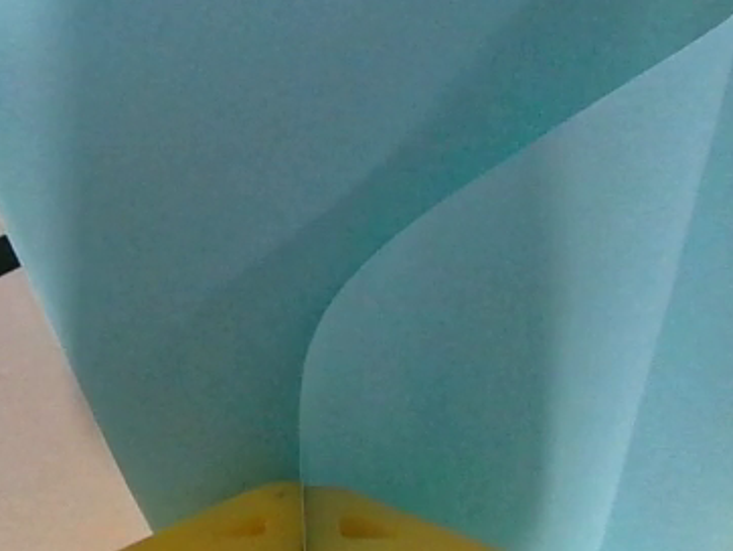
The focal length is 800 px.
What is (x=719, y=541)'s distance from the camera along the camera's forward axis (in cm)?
11.7

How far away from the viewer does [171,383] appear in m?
0.091

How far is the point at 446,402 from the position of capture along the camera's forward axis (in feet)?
0.331

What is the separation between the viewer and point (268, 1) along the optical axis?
0.094 meters

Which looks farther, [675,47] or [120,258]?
[675,47]

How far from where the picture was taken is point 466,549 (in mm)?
78

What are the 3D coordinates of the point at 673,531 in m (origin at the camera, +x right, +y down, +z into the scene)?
(0.041, 0.034, 0.114)

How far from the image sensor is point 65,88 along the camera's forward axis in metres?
0.086

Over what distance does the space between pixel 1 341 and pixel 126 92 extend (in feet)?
0.102

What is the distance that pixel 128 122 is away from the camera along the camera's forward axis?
8.8cm

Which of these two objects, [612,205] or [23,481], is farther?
[612,205]

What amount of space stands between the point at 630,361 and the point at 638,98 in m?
0.035

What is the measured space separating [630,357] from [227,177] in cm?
5.8

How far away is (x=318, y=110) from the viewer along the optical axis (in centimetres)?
9.6

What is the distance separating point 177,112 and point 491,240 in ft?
0.138

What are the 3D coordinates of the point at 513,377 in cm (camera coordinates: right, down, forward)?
(1.8, 1.3, 10.4)

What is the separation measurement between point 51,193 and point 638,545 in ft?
0.290

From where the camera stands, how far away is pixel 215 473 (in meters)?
0.093

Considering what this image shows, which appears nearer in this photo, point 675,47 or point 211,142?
point 211,142

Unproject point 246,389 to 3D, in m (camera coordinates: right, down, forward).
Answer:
(-0.014, 0.013, 0.094)

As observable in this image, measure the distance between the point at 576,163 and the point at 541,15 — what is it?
2.0 centimetres
